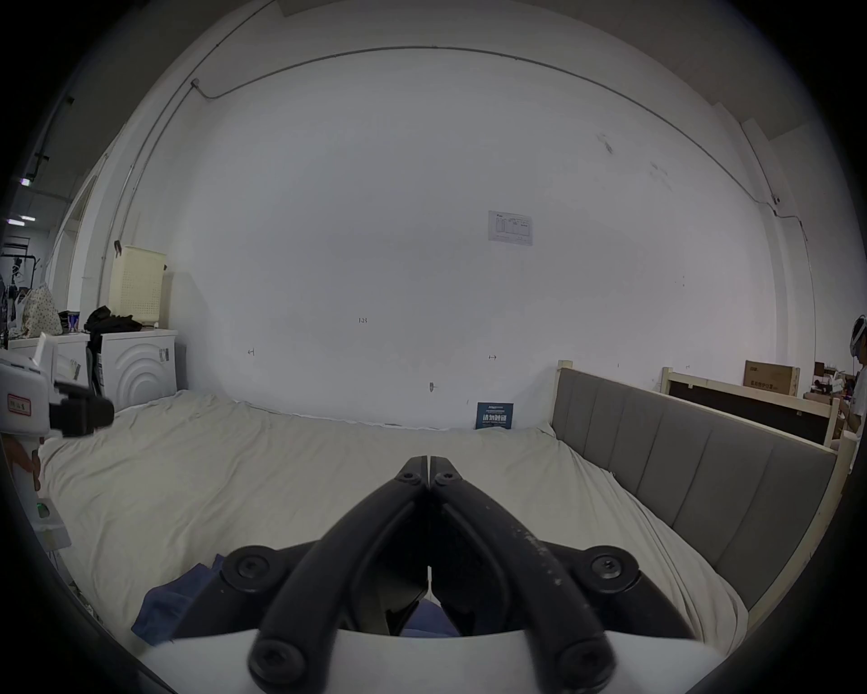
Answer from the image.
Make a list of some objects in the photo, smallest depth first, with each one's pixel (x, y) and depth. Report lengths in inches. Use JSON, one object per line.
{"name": "white paper sheet", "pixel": [505, 227], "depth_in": 44.4}
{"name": "dark blue sign", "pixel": [488, 414], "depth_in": 46.2}

